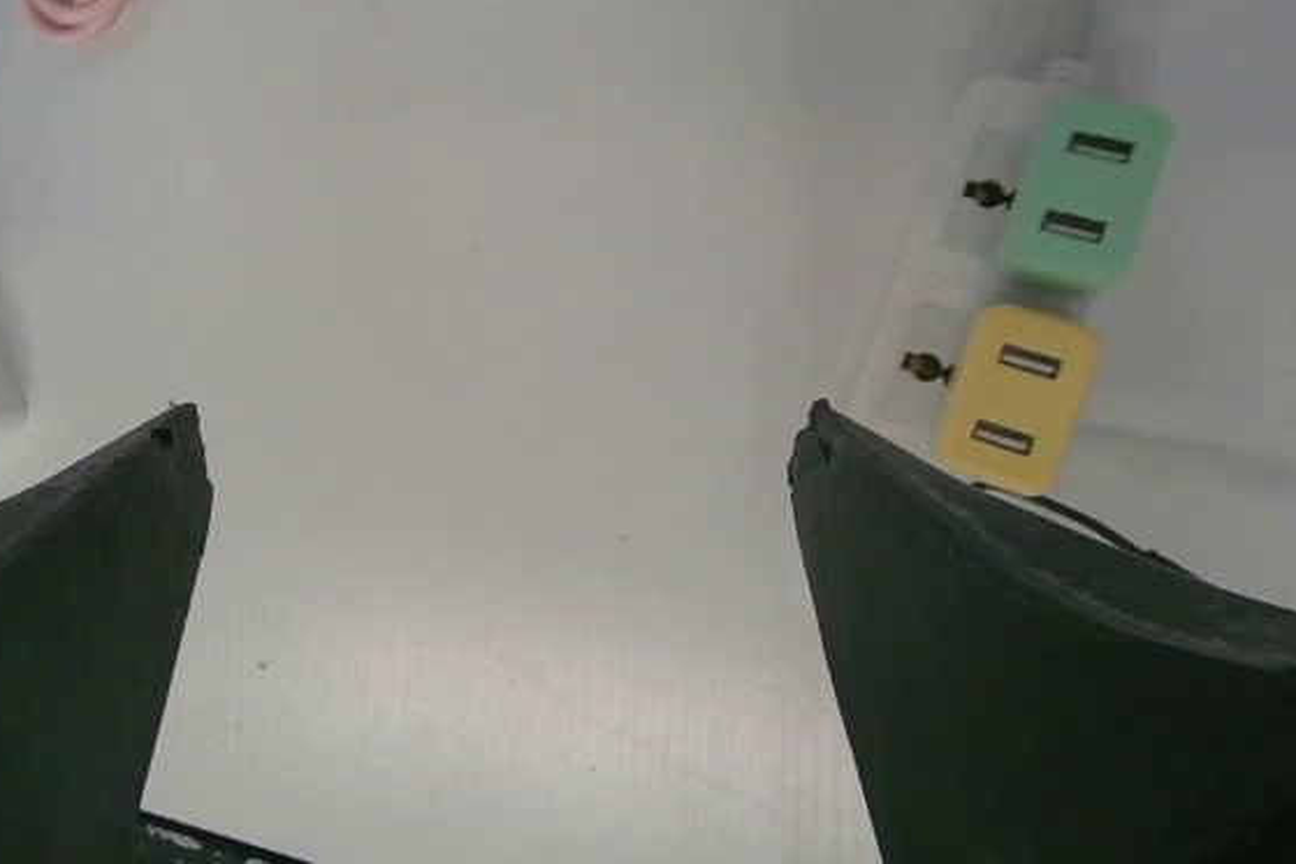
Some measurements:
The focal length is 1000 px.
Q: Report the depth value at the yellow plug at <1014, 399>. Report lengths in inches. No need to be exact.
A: 9 in.
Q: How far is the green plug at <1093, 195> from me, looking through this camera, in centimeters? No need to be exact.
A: 22 cm.
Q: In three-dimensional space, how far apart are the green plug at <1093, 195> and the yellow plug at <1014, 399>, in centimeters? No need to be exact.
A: 5 cm.
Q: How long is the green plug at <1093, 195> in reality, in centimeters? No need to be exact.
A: 4 cm.
